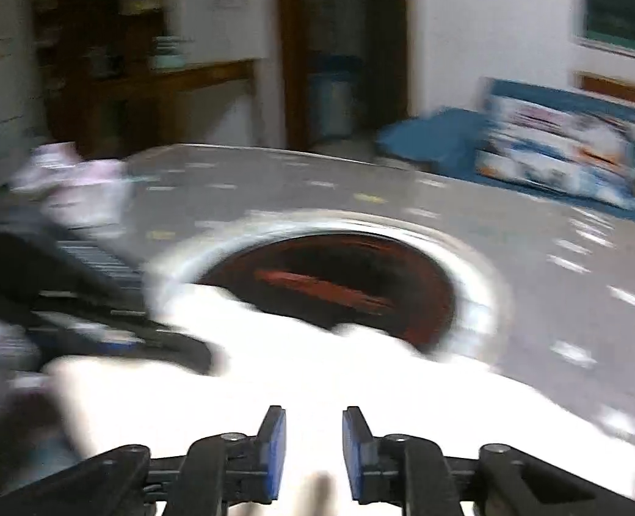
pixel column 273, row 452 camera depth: 9.6 cm
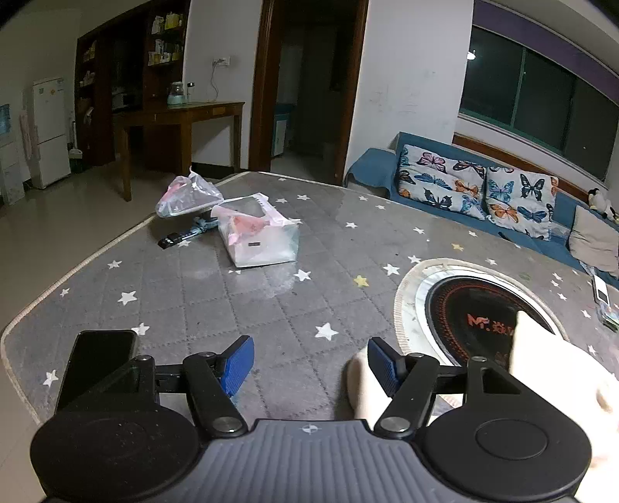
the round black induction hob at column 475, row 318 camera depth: 34.4 cm
